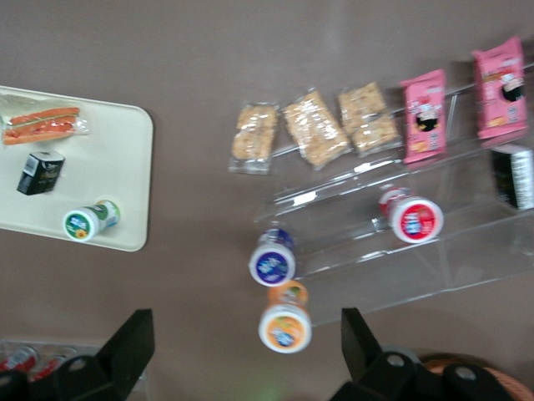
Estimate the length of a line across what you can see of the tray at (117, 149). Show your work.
Actual size ≈ 27.0 cm
Opposite edges: (62, 239), (83, 98)
Size in pixels = √((83 − 62)² + (239 − 98)²) = 143 px
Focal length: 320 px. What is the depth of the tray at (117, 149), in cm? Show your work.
Distance from the camera = focal length × actual size ÷ size in pixels = 320 × 27.0 ÷ 143 = 60.4 cm
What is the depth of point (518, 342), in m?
0.58
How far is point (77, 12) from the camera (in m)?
0.53
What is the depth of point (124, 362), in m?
0.11
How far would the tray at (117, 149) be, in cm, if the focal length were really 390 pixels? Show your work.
Distance from the camera = focal length × actual size ÷ size in pixels = 390 × 27.0 ÷ 143 = 73.6 cm
